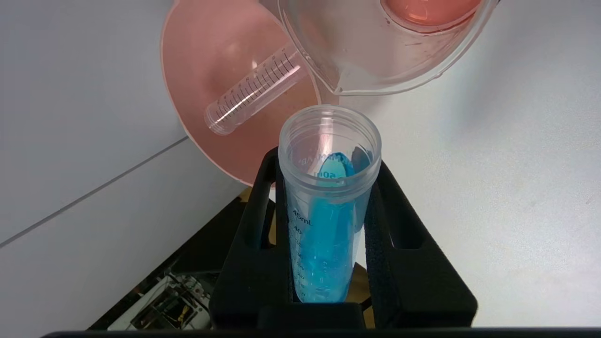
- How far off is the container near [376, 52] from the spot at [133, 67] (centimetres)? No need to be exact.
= 23
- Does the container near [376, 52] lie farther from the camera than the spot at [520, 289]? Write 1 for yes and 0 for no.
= 0
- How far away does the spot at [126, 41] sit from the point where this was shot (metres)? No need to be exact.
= 0.27
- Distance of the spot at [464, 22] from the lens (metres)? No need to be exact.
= 0.18
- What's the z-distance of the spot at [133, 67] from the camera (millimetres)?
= 297
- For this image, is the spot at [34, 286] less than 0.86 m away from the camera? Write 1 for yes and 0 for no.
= 1
